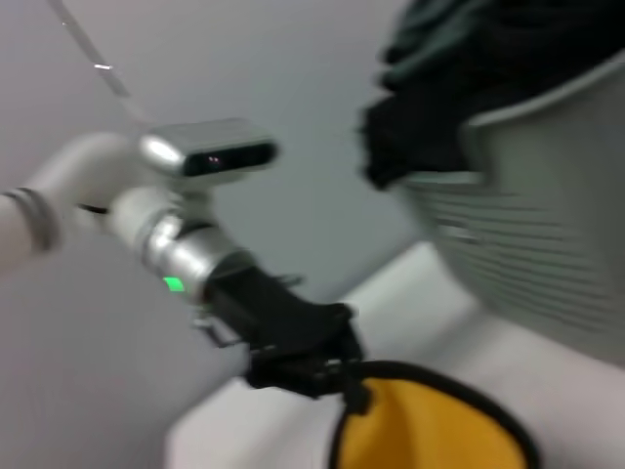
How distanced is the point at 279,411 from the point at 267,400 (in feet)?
0.14

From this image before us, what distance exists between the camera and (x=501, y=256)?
0.45 m

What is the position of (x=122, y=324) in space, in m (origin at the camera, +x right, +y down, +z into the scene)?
(-0.234, 0.106, 0.707)

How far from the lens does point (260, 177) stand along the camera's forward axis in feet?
2.39

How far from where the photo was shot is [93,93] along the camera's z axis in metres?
0.68

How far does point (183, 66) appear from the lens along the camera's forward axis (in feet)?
2.29

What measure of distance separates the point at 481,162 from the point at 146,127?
0.44 m

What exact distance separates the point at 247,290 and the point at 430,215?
177 millimetres

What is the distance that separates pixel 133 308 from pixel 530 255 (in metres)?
0.48

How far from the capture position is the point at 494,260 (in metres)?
0.47

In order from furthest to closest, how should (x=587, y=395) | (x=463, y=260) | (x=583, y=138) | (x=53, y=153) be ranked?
1. (x=53, y=153)
2. (x=463, y=260)
3. (x=587, y=395)
4. (x=583, y=138)

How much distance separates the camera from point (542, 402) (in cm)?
44.6

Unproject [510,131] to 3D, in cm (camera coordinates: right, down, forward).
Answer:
(10.8, -5.9, 33.6)

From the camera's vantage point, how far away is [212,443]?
66.3 cm

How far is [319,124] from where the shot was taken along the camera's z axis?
29.11 inches

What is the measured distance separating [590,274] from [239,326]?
9.02 inches

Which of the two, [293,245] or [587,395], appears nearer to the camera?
[587,395]

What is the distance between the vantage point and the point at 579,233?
13.48 inches

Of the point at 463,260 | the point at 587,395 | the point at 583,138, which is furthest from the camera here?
the point at 463,260

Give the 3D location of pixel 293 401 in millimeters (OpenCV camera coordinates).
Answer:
(-28, 177, 634)

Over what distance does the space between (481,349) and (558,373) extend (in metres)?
0.09

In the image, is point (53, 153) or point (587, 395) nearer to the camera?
point (587, 395)

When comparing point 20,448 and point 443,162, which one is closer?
point 443,162
